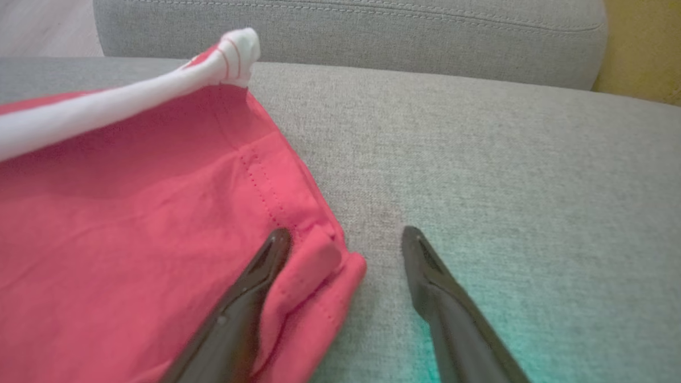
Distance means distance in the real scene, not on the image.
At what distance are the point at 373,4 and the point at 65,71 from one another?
0.241 meters

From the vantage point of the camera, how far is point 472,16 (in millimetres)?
264

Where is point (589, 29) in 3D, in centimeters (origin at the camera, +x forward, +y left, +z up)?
(27.3, -24.2, 15.9)

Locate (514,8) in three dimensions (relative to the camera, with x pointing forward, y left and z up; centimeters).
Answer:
(26.0, -15.8, 16.6)

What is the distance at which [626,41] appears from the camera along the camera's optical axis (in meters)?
0.284

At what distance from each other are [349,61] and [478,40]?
0.124m

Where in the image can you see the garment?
[118,214]

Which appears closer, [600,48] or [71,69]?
[71,69]

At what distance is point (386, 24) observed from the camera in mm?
271

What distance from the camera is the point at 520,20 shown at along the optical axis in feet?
0.868

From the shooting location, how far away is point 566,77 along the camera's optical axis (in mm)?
294

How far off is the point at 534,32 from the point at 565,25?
31 mm

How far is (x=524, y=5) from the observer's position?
26.0cm

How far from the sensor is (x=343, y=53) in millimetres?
285

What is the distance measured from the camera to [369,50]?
283mm

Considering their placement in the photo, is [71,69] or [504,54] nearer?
[71,69]

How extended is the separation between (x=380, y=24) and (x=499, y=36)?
0.113 meters
